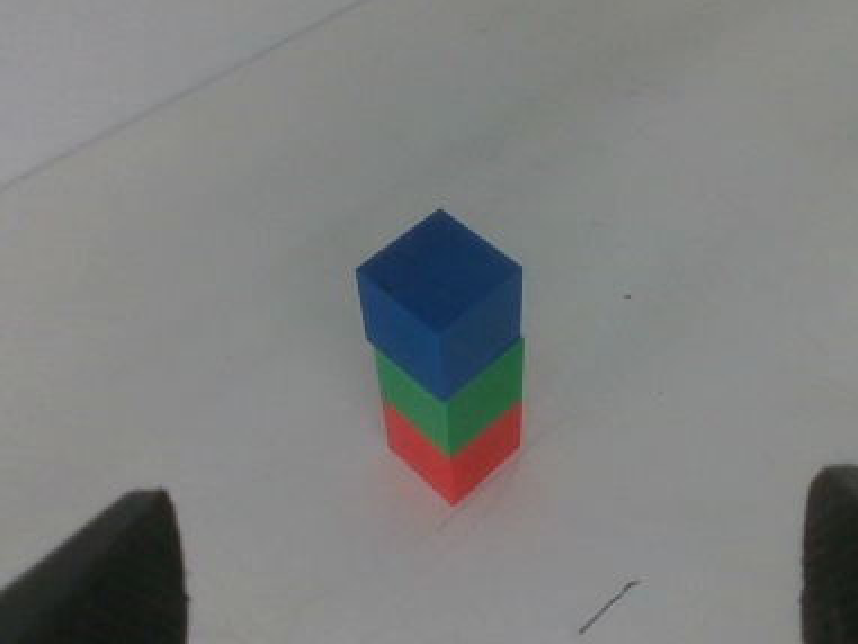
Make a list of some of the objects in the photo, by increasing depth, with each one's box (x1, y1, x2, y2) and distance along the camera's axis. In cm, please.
1. blue cube: [356, 209, 522, 401], 42.7 cm
2. green cube: [376, 338, 525, 457], 47.2 cm

